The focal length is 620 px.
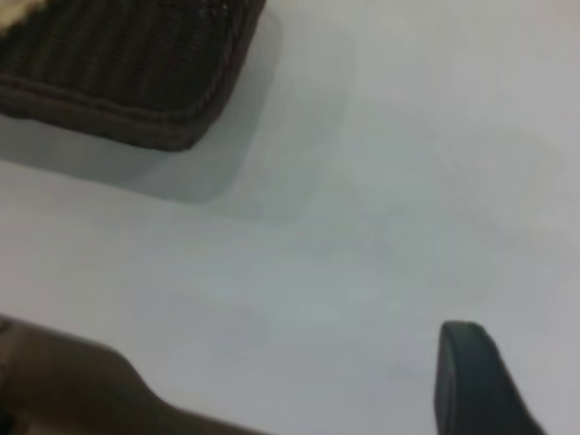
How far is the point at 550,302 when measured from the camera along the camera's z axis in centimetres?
44.1

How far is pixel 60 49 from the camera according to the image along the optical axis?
50.2cm

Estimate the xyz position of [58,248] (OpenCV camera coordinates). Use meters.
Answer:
(-0.164, 0.022, 0.448)

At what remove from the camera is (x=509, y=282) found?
0.446m

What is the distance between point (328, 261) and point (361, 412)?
105 mm

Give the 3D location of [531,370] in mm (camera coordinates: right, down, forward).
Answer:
(160, 102, 421)

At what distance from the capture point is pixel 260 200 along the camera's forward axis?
46.8 centimetres

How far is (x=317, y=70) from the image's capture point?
1.703 feet

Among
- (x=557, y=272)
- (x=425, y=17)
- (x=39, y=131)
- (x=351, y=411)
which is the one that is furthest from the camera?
(x=425, y=17)

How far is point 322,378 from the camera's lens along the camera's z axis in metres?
0.415

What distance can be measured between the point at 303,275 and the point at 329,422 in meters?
0.099

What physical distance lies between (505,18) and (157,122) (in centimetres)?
33.6

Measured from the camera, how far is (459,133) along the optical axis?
1.630ft

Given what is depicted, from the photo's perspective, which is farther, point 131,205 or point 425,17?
point 425,17

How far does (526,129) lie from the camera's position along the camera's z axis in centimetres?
50.0

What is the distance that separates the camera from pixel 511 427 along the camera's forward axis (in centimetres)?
8.8

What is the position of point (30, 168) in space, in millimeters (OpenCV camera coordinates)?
(-195, -37, 474)

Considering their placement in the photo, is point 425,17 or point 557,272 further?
point 425,17

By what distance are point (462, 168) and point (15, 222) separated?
0.334m

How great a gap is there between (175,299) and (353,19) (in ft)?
0.938

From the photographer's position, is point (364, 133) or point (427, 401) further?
point (364, 133)

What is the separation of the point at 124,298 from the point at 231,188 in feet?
0.365

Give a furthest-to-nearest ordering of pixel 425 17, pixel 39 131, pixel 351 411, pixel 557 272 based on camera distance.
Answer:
pixel 425 17 > pixel 39 131 > pixel 557 272 > pixel 351 411
